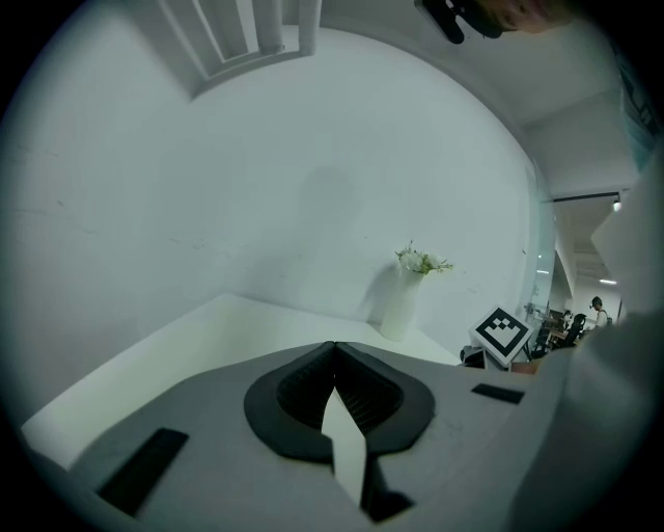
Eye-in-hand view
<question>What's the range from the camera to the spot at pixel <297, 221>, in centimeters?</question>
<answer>51.9 cm</answer>
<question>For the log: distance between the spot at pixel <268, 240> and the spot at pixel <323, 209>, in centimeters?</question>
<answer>21.8 cm</answer>
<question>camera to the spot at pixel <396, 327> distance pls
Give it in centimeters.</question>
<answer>47.2 cm</answer>
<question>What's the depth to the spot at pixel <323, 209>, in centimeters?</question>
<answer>52.7 cm</answer>
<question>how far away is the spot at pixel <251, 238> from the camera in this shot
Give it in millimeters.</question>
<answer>501 mm</answer>
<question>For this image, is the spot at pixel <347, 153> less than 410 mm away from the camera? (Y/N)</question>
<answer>N</answer>
